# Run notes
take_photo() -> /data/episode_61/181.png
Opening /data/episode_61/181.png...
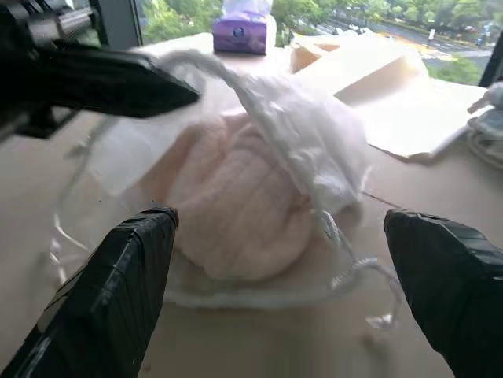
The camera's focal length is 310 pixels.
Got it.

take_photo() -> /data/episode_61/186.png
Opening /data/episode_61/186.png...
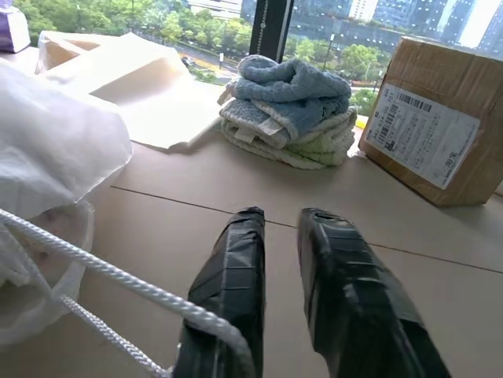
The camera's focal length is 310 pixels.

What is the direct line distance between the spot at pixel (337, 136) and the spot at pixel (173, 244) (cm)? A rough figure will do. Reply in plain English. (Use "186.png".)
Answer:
Straight-line distance, the spot at pixel (337, 136) to the spot at pixel (173, 244): 22 centimeters.
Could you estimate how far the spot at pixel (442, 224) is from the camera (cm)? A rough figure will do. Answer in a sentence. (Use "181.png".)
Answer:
Measured from the camera, the spot at pixel (442, 224) is 7 centimeters away.
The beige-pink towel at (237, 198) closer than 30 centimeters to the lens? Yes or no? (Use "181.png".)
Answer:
Yes
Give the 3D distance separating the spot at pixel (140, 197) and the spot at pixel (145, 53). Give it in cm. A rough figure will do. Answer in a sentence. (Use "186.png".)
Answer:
As the crow flies, the spot at pixel (140, 197) to the spot at pixel (145, 53) is 27 centimeters.
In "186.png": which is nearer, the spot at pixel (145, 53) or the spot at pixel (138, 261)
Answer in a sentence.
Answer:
The spot at pixel (145, 53) and the spot at pixel (138, 261) differ in depth, and the closer of them is the spot at pixel (138, 261).
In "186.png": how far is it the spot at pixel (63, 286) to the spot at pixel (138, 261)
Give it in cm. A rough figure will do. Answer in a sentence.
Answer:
The straight-line distance between the spot at pixel (63, 286) and the spot at pixel (138, 261) is 5 centimeters.
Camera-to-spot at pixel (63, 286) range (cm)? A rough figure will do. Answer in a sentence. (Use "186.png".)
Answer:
Along the camera's viewing axis, the spot at pixel (63, 286) is 14 centimeters out.
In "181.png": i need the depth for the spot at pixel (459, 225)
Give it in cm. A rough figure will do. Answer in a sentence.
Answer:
The spot at pixel (459, 225) lies at roughly 7 centimeters from the camera.
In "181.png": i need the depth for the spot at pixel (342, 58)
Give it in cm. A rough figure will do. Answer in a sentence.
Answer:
The estimated depth of the spot at pixel (342, 58) from the camera is 40 centimeters.
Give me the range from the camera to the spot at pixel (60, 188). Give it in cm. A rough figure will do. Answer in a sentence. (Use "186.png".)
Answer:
The camera is separated from the spot at pixel (60, 188) by 14 centimeters.
